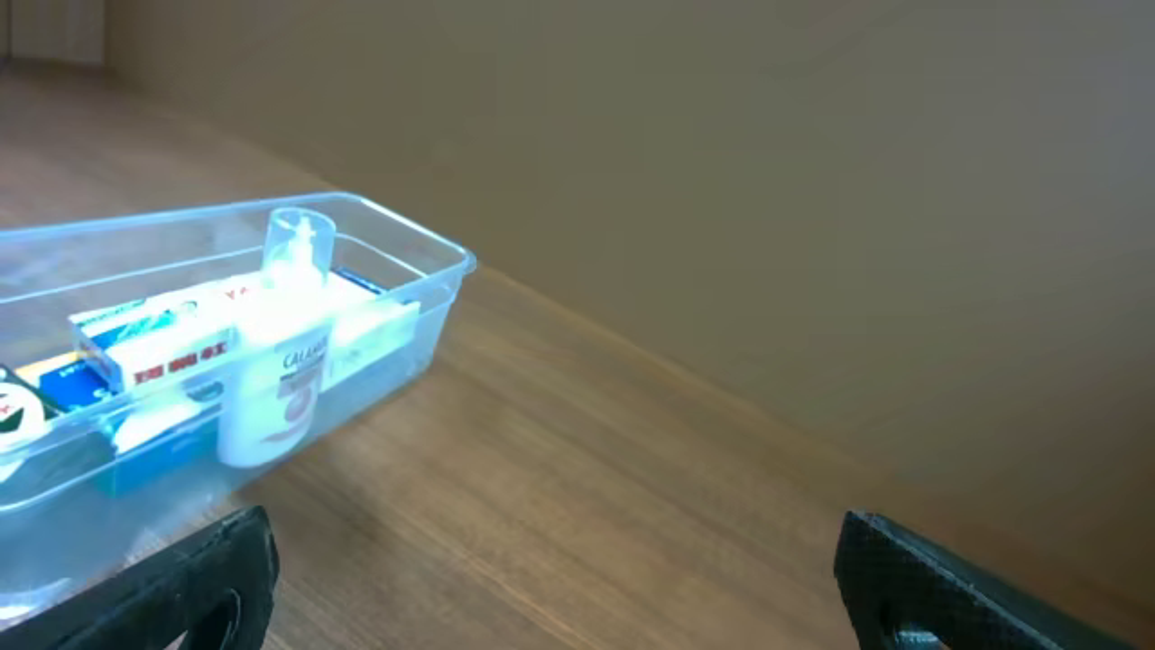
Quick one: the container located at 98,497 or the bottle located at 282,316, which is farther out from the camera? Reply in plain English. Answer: Between the container located at 98,497 and the bottle located at 282,316, the one that lies farther from the camera is the bottle.
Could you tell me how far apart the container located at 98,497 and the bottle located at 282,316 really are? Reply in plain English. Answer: Taking depth into account, the container located at 98,497 and the bottle located at 282,316 are 106 millimeters apart.
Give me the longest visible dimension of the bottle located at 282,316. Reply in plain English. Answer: Lengthwise, the bottle located at 282,316 comes in at around 141 millimeters.
